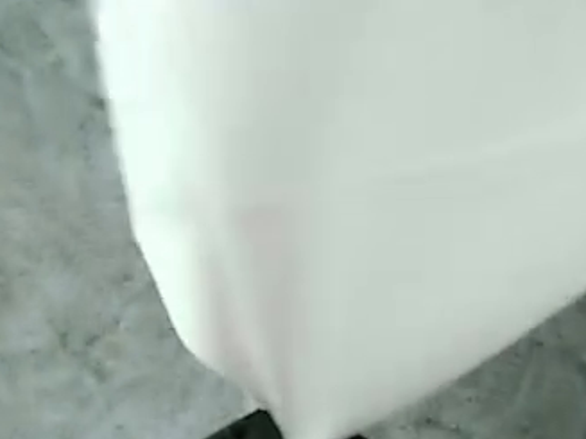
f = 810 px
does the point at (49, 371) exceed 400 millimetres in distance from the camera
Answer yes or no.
no
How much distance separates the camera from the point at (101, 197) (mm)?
179
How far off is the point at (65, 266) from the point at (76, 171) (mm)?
23
